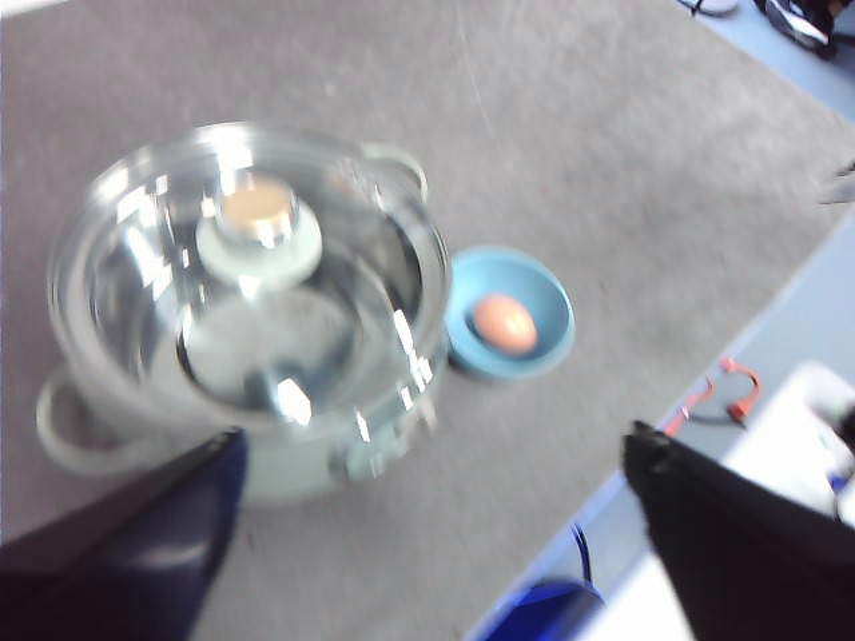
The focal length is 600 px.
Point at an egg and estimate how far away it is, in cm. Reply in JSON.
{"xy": [502, 319], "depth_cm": 50.7}
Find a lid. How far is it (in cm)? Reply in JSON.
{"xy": [250, 274], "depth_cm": 34.4}
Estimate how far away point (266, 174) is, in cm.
43.9
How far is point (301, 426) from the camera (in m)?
0.331
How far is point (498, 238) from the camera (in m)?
0.604
